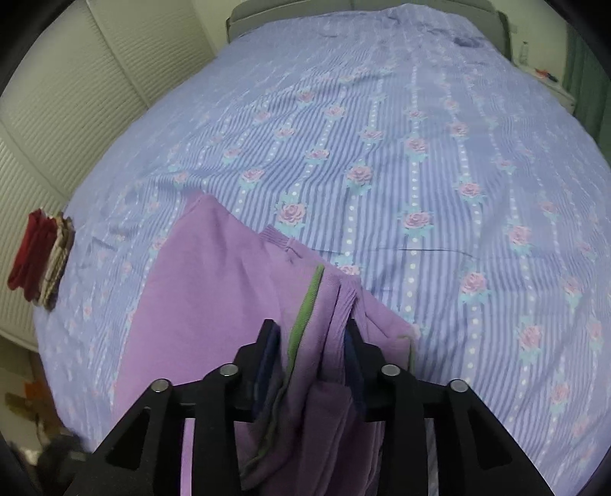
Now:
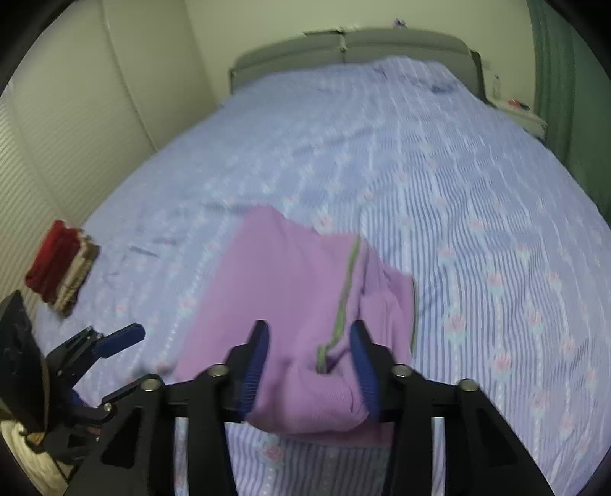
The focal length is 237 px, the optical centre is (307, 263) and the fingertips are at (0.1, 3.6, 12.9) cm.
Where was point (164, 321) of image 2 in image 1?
[116, 334]
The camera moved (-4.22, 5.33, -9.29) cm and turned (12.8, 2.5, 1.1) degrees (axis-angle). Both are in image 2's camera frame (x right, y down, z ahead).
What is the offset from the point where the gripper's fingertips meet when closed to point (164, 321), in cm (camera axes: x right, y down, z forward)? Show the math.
Same point in image 1: (116, 334)
Lens distortion: too large to triangulate
Depth by eye ≈ 25.0 cm
Right of the camera ≈ -17.9 cm
Down from the camera ≈ 7.3 cm
Offset = (right, down, depth) - fingertips = (-17.9, 7.3, 25.0) - (0.1, 3.6, 12.9) = (-18.0, 3.7, 12.1) cm
Between the fingers? no
